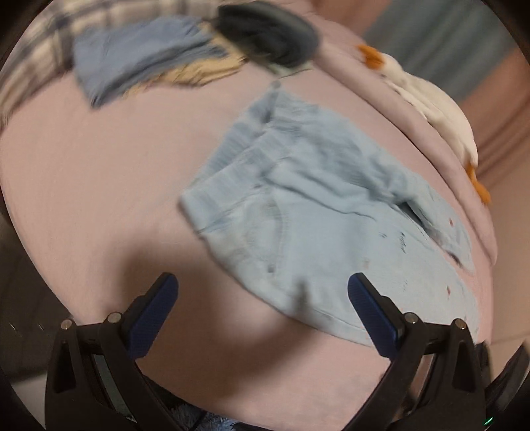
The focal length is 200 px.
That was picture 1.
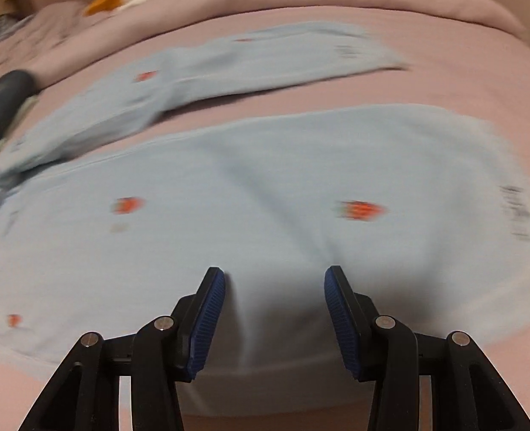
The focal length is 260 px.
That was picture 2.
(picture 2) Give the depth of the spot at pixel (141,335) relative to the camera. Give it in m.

0.069 meters

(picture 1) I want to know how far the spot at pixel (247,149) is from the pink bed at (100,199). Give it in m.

0.135 meters

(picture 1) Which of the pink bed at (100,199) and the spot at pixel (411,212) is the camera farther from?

the spot at pixel (411,212)

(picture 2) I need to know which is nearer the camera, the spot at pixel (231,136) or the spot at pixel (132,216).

the spot at pixel (132,216)

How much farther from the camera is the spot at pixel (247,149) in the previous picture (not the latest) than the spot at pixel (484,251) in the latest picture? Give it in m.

0.075 meters

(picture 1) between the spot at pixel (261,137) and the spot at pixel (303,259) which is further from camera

the spot at pixel (261,137)

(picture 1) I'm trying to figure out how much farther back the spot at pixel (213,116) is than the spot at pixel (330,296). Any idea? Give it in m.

0.049 meters

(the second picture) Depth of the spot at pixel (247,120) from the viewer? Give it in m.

0.184 meters

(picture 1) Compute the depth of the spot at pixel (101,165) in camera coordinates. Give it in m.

0.133 meters

